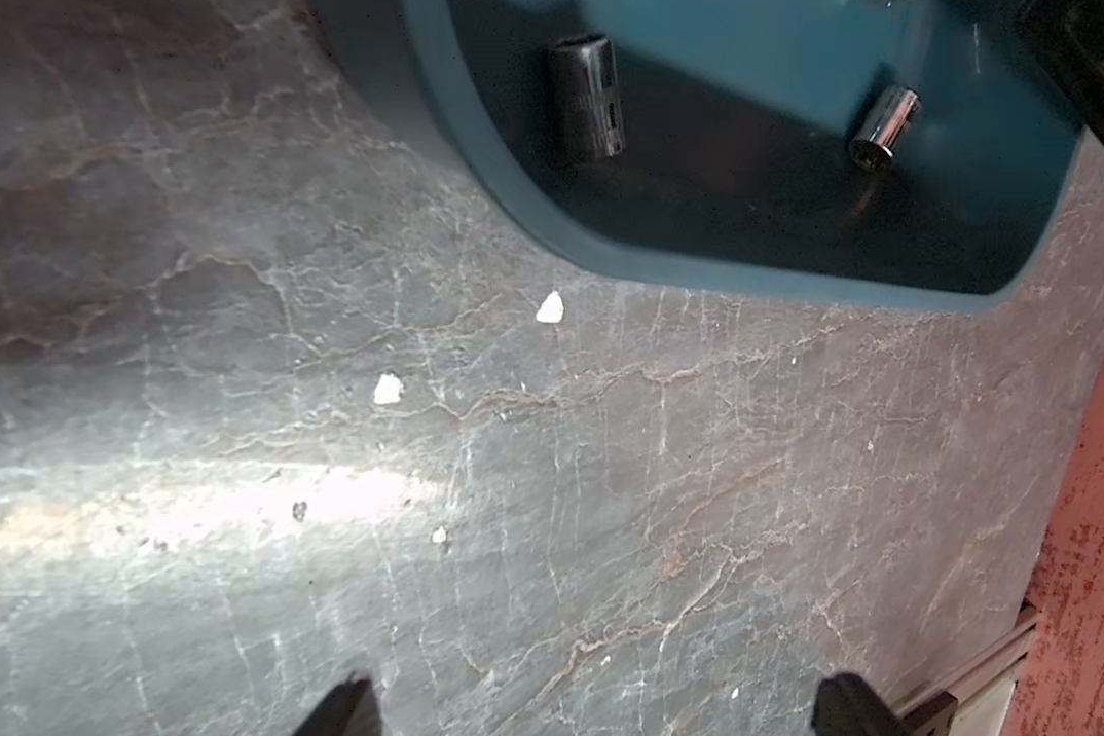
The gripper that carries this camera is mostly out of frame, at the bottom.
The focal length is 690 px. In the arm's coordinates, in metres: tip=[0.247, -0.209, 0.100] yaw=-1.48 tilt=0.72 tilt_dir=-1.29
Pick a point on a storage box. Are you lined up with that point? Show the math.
Storage box: pixel (792, 17)
Spot straight below the gripper: (343, 450)
Gap right in the image ≈ 0.153 m
Gap up in the image ≈ 0.089 m
Image right, in the arm's axes = (cos(yaw), sin(yaw)) = (cos(-1.48), sin(-1.48)) = (0.091, -0.996)
Image up, in the arm's axes = (-sin(yaw), cos(yaw)) = (0.996, 0.091)
Move = gap right × image right + gap up × image up = 0.153 × (0.091, -0.996) + 0.089 × (0.996, 0.091) = (0.103, -0.144) m
Goal = tip + move = (0.247, -0.209) + (0.103, -0.144) = (0.350, -0.353) m
Distance to move = √(0.103² + (-0.144)²) = 0.177 m
Lined up (within 0.02 m)? 0.177 ≥ 0.02, so no
